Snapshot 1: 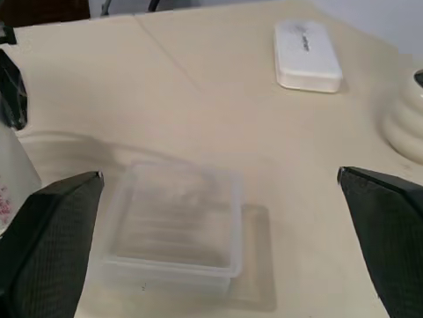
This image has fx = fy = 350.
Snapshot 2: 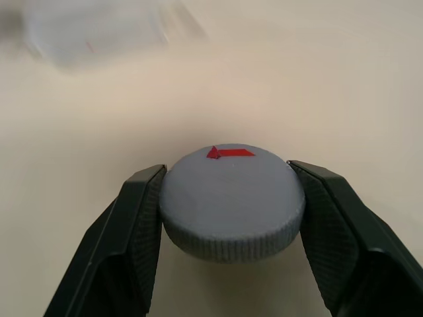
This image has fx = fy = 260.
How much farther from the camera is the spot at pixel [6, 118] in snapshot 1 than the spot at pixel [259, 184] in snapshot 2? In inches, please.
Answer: 3.9
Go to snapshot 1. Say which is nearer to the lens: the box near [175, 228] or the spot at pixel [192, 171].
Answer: box near [175, 228]
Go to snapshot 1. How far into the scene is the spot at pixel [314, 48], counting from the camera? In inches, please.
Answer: 22.0
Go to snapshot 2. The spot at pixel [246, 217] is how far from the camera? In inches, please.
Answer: 2.8
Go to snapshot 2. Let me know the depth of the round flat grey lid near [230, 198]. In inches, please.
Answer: 3.0
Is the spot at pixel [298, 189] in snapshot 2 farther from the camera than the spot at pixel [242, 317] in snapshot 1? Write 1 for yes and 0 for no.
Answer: 0
